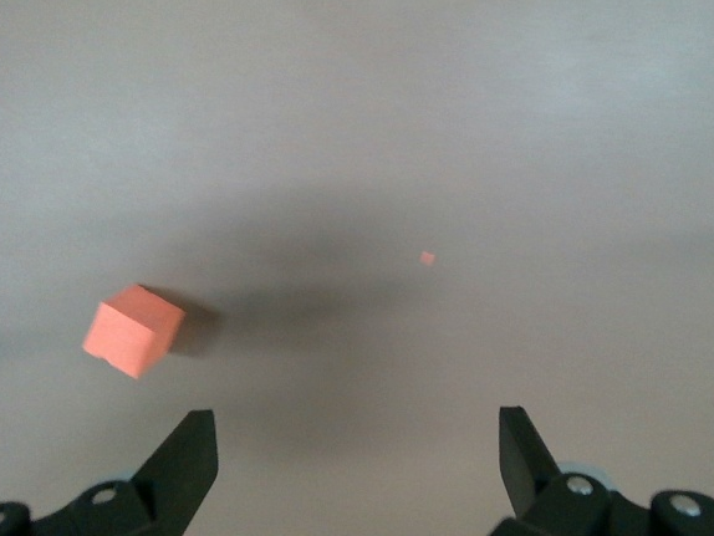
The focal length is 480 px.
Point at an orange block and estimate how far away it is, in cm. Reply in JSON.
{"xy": [133, 330], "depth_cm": 47.4}
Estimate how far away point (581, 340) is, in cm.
51.0
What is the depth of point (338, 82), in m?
0.481
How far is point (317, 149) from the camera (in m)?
0.498
